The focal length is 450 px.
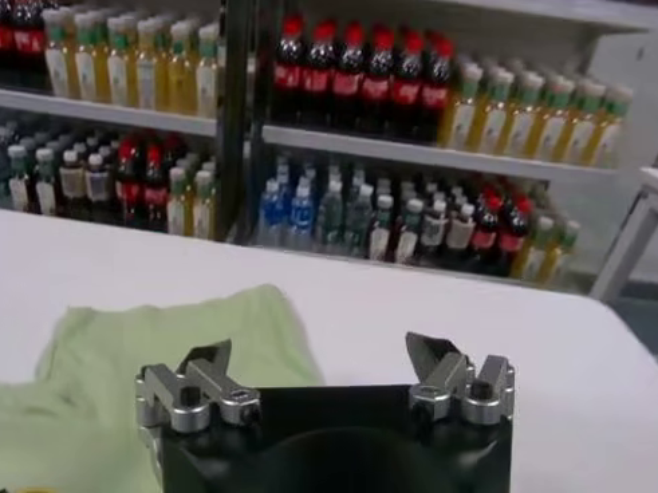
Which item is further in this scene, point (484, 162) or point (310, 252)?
point (310, 252)

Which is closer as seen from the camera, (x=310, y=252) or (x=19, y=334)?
(x=19, y=334)

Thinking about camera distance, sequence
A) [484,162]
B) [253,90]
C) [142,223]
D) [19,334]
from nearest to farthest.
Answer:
[19,334], [253,90], [484,162], [142,223]

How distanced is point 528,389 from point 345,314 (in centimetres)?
14.7

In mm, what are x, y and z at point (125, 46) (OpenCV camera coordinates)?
(-483, -474, 1031)

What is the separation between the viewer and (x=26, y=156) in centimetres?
114.8

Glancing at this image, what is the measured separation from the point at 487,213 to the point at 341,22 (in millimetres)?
661

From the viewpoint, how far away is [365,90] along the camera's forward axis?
106.1 cm

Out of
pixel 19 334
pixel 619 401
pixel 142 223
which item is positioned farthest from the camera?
pixel 142 223

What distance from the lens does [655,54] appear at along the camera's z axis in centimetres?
105.1

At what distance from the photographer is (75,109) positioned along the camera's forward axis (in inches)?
41.35

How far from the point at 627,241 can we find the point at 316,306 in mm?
921

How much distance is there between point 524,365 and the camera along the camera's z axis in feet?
1.145

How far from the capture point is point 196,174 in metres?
1.211

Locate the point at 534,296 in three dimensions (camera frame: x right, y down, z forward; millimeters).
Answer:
(198, 49, 437)

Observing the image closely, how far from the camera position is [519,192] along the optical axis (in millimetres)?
1254

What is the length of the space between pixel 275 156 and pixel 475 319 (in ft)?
3.330

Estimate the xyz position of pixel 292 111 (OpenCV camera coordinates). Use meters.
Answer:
(-0.090, -0.330, 1.091)

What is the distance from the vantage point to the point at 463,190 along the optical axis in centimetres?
128.8

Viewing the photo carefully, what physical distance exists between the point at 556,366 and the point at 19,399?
375 mm

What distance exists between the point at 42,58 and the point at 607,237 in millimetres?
1469

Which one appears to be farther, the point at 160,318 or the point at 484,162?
the point at 484,162

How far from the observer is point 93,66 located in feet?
3.411
